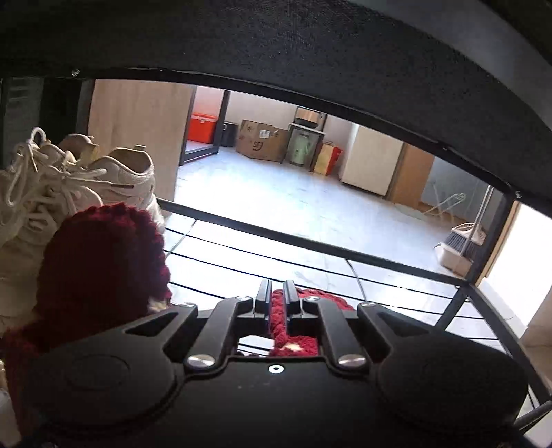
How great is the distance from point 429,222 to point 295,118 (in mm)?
1656

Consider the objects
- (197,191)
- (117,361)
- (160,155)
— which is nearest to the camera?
(117,361)

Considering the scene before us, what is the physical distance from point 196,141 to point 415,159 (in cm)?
207.0

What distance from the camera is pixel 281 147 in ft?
8.326

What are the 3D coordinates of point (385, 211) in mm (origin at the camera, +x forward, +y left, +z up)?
(1950, -881, 111)

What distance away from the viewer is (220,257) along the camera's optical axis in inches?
29.85

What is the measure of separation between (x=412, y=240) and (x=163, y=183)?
4.726ft

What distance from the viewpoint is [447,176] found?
207.5cm

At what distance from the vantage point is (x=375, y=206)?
2.018 meters

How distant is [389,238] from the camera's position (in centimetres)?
143.9

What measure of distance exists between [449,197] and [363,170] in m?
0.931

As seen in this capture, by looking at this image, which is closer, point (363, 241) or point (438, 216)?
point (363, 241)

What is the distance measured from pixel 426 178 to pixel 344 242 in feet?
4.906

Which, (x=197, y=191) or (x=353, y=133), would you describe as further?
(x=353, y=133)

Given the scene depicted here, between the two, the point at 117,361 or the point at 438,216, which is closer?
the point at 117,361

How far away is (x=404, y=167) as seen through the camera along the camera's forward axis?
213.2 cm

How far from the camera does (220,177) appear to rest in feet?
5.159

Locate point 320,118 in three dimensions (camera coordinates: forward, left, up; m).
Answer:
(2.540, -0.472, 1.123)

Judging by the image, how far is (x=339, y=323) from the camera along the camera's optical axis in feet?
0.249

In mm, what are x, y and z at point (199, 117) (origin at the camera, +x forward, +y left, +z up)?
(2269, 735, 1041)

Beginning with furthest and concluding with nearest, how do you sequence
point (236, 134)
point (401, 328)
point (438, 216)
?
point (236, 134), point (438, 216), point (401, 328)

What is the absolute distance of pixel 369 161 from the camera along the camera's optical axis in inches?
88.56

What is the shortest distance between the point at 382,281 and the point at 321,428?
37.54 inches
